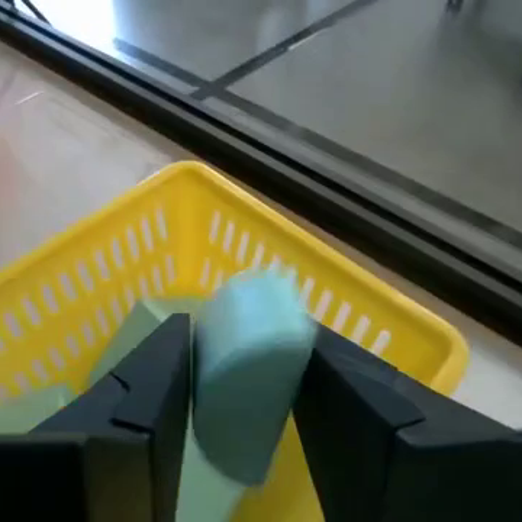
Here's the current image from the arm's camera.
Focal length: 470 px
In the left-right direction, how far is the teal block at pixel <245, 370> from the fingers? No need to be exact.
3 mm to the left.
Are the gripper fingertips closer than 20 mm to the yellow bin at pixel <380, 326>? Answer yes or no.
No.
Tell me the distance between the camera and the teal block at pixel <245, 370>. No need to be exact.
85 mm.
